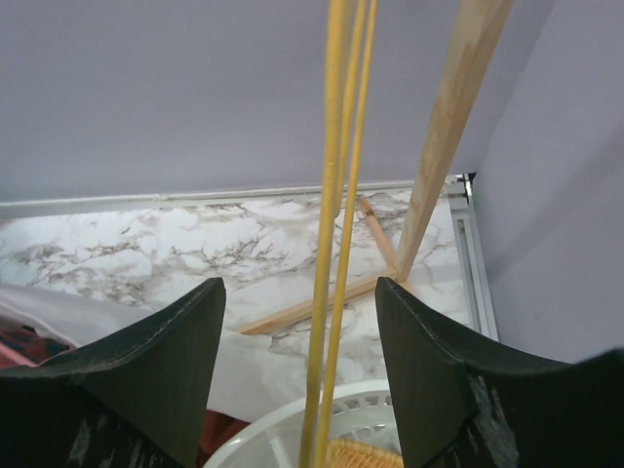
Prompt: Is the red fabric at (x=221, y=428) less than 20cm from where the fingers end?
Response: No

Prompt: Do we move right or left to line up with the white basket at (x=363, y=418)?
Response: right

Prompt: camera to the white basket distance pls
[cm]
Response: 42.7

